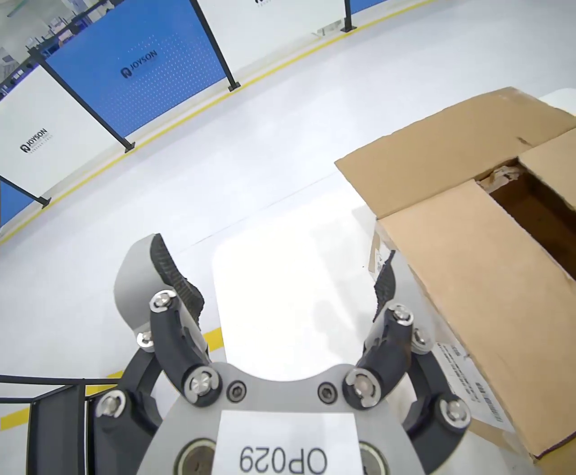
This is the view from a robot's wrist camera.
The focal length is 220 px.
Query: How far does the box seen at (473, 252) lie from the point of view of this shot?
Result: The box seen at (473, 252) sits about 20 centimetres away.
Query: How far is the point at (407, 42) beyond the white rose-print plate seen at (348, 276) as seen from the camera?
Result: This image doesn't seem to have a white rose-print plate in it.
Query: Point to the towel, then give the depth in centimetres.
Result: I can't tell, because I don't see any towel.
